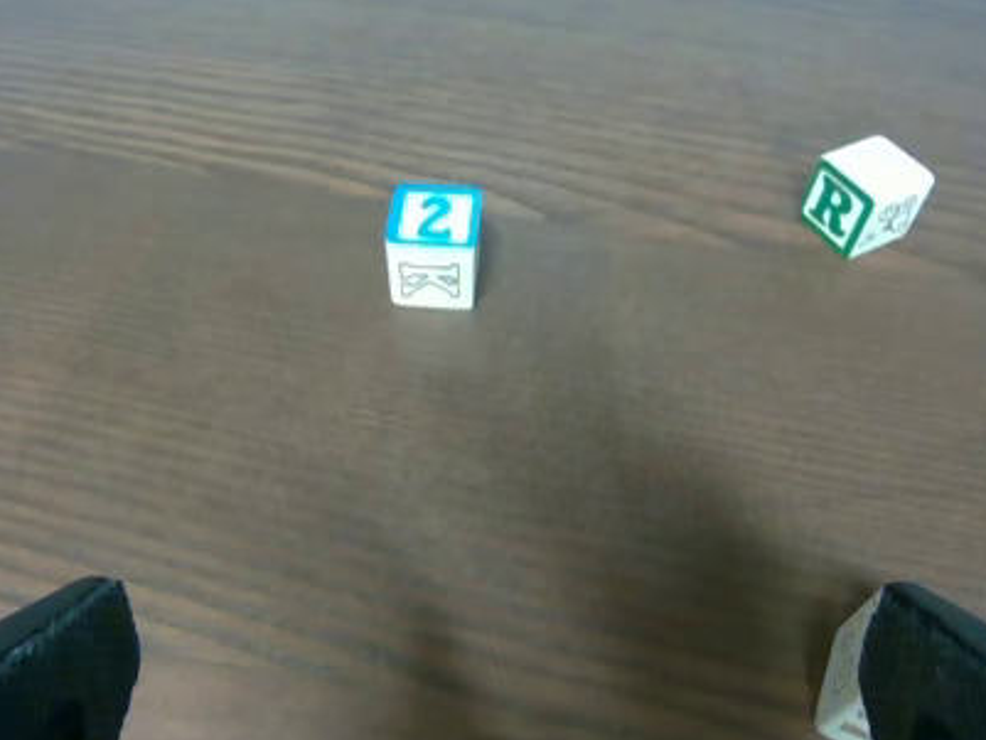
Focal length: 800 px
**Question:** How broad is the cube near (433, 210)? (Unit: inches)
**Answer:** 1.1 in.

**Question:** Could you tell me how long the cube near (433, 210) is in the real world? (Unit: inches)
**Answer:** 1.6 in.

